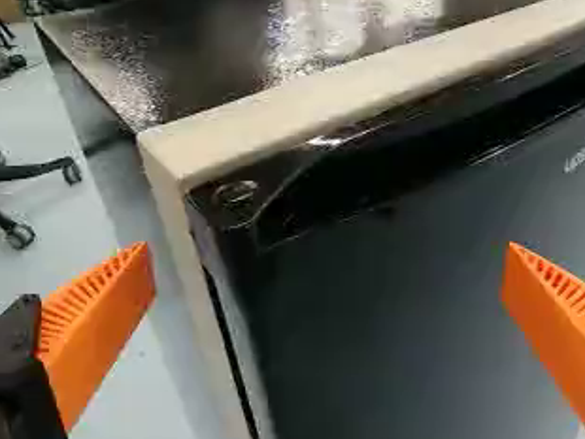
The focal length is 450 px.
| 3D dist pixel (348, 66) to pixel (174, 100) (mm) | 89 |
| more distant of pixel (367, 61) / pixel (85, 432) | pixel (85, 432) |
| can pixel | not found |
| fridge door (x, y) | (446, 306) |
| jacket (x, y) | jacket not visible |
